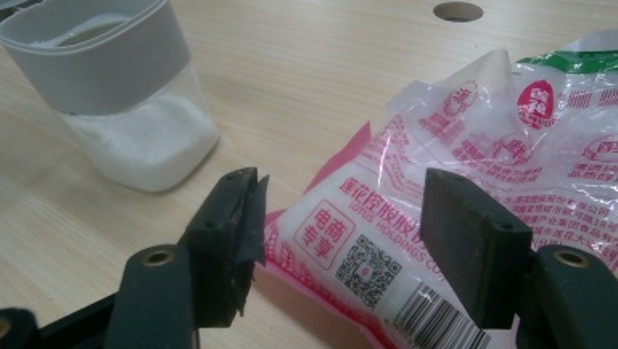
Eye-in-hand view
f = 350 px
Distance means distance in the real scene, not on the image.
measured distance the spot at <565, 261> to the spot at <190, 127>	20.6 cm
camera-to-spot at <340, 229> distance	15.1 cm
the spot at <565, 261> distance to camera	6.4 cm
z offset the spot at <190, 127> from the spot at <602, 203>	9.8 cm
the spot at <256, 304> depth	17.6 cm
